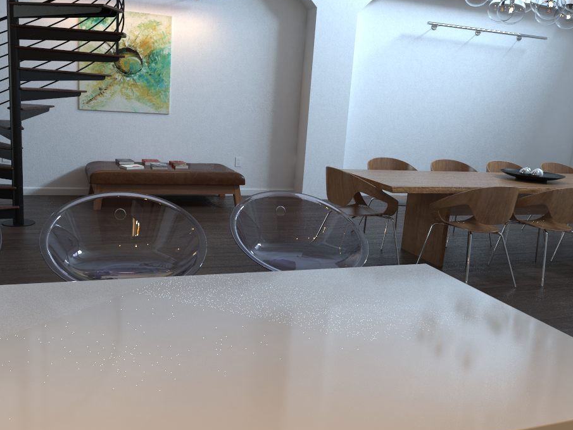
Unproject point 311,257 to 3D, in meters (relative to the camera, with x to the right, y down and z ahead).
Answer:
(0.10, 0.17, 2.19)

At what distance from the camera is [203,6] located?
7.06m

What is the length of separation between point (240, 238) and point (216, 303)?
24.0 inches

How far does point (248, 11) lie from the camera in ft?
23.9

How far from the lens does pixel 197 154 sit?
7442 mm

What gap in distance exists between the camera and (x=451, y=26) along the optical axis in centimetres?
812

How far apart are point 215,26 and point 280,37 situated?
902 millimetres

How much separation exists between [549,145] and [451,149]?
202cm

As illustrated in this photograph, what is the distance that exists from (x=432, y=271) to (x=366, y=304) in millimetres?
445

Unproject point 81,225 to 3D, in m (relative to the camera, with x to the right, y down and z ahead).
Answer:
(-0.71, 0.03, 1.92)

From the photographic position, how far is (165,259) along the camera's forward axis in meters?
1.97

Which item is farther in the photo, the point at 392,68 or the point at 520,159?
the point at 520,159

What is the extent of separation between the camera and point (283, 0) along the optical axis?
7.42 meters

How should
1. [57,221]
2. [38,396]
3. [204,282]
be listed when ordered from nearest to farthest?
[38,396]
[204,282]
[57,221]

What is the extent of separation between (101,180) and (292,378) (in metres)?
5.52

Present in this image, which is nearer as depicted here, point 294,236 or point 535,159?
point 294,236

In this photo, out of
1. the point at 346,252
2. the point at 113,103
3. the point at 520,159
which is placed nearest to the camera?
the point at 346,252

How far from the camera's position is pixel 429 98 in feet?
28.2

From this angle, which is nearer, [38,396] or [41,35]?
[38,396]

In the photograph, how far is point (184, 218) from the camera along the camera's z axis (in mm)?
1992

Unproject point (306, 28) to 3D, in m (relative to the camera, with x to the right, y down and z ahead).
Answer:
(0.27, -2.52, 7.62)

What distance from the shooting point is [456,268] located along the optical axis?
504cm

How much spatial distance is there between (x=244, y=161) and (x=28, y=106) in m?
2.93
